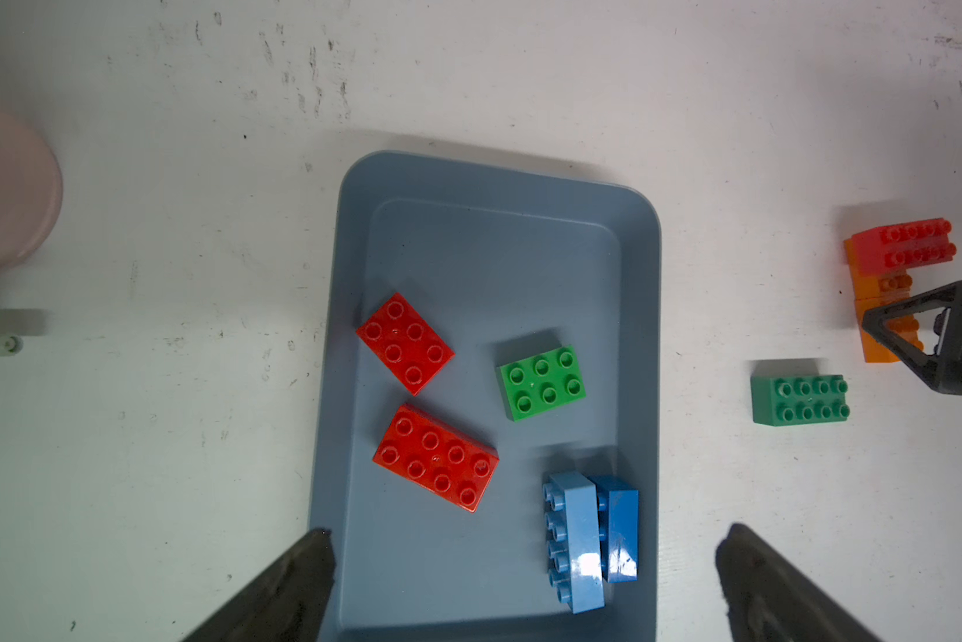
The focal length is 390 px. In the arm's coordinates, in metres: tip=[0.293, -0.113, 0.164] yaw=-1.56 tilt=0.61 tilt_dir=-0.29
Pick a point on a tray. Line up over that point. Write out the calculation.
Tray: pixel (491, 233)
Going straight down, the gripper lands at: (482, 444)
Gap right in the picture ≈ 0.006 m
Gap up in the picture ≈ 0.123 m
Picture right, in the arm's axes = (cos(yaw), sin(yaw)) = (cos(-1.56), sin(-1.56)) = (0.011, -1.000)
Picture up, in the arm's axes = (-sin(yaw), cos(yaw)) = (1.000, 0.011)
Move = gap right * picture right + gap up * picture up = 0.006 * (0.011, -1.000) + 0.123 * (1.000, 0.011) = (0.123, -0.005) m
Target = tip + move = (0.293, -0.113) + (0.123, -0.005) = (0.416, -0.118) m
Distance to move = sqrt(0.123^2 + (-0.005)^2) = 0.123 m
Lined up before moving (within 0.02 m)? 0.123 >= 0.02, so no
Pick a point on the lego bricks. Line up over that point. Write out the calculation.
Lego bricks: pixel (436, 457)
Going straight down, the gripper lands at: (482, 444)
Gap right in the picture ≈ -0.025 m
Gap up in the picture ≈ -0.006 m
Picture right, in the arm's axes = (cos(yaw), sin(yaw)) = (cos(-1.56), sin(-1.56)) = (0.011, -1.000)
Picture up, in the arm's axes = (-sin(yaw), cos(yaw)) = (1.000, 0.011)
Move = gap right * picture right + gap up * picture up = -0.025 * (0.011, -1.000) + (-0.006) * (1.000, 0.011) = (-0.006, 0.025) m
Target = tip + move = (0.293, -0.113) + (-0.006, 0.025) = (0.287, -0.088) m
Distance to move = sqrt((-0.006)^2 + 0.025^2) = 0.026 m
Lined up before moving (within 0.02 m)? 0.026 >= 0.02, so no
